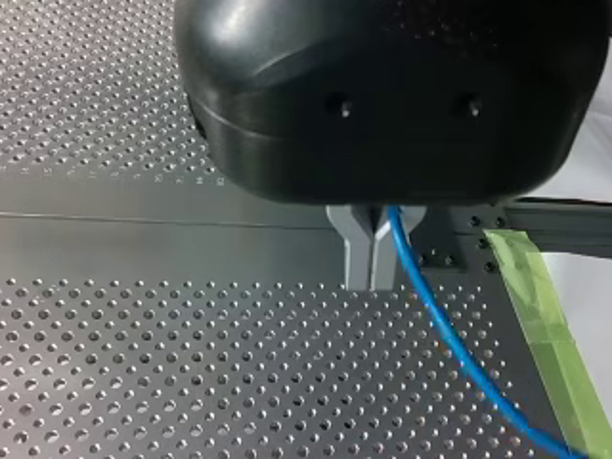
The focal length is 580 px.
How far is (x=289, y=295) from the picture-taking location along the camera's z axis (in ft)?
1.728

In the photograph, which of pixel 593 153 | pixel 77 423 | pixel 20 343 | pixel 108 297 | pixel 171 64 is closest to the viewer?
pixel 77 423

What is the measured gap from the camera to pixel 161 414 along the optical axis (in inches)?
17.29

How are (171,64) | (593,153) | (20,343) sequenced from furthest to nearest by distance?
(593,153) → (171,64) → (20,343)

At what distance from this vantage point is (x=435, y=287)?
21.98 inches

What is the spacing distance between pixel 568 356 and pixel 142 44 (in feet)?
1.905

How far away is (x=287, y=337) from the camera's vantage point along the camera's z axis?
49.8 cm

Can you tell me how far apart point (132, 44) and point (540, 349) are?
0.561 m

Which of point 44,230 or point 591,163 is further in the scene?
point 591,163

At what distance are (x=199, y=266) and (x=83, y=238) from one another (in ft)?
0.344

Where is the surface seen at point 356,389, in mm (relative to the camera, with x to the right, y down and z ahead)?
(43, 134, 483)

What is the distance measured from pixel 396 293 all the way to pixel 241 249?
152 mm

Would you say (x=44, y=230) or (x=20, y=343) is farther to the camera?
(x=44, y=230)

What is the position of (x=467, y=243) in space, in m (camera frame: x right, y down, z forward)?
(0.169, 0.015, 0.601)

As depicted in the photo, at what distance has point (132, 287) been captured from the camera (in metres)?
0.502

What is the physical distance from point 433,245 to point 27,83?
45.8 centimetres

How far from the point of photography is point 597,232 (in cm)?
66.0

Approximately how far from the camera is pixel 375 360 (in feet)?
1.637

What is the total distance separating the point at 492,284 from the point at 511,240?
66mm

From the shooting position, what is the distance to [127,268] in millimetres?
513

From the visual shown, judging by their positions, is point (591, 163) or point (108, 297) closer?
point (108, 297)

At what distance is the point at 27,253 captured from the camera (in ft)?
1.659

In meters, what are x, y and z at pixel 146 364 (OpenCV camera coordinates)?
(-0.126, 0.107, 0.462)
